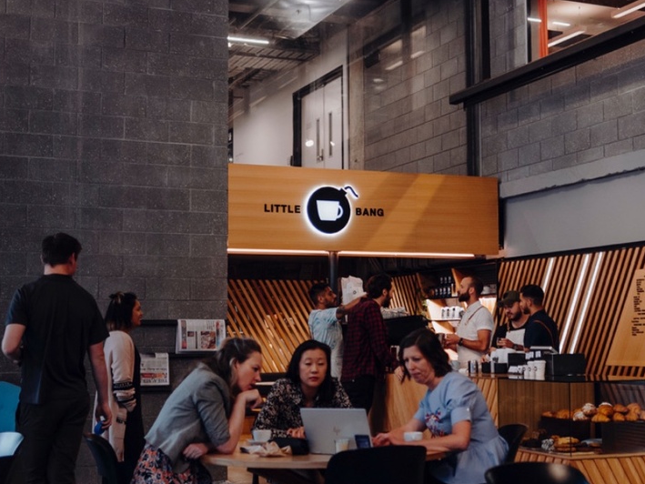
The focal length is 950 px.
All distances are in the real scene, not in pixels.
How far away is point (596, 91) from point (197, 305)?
14.6 ft

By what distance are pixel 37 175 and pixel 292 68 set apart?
15.6 feet

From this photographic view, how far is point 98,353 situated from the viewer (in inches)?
197

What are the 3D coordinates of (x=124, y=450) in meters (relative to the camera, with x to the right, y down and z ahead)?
(-1.21, 1.27, 5.82)

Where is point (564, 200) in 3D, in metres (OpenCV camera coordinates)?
(2.49, -0.43, 9.84)

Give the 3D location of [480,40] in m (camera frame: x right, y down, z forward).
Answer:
(1.81, -2.31, 10.93)

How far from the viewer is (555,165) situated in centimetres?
992

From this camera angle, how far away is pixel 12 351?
4.80 meters

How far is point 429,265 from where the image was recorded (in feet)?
37.9

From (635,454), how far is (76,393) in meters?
3.23

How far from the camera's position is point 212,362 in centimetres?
447

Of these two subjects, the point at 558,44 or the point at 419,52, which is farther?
the point at 419,52

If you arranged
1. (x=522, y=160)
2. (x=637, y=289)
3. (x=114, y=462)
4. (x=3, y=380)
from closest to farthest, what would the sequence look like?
(x=114, y=462)
(x=3, y=380)
(x=637, y=289)
(x=522, y=160)

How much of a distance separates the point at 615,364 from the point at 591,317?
0.55 metres

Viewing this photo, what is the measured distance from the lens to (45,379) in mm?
4821

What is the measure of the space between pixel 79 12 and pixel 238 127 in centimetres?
322

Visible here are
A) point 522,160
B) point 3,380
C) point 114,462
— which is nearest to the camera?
point 114,462

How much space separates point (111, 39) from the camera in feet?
26.1

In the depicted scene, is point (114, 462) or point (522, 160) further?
point (522, 160)

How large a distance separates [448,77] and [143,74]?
4.55 meters

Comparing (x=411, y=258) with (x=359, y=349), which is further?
(x=411, y=258)

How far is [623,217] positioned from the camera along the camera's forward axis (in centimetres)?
904

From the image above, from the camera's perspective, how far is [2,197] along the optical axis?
746 centimetres
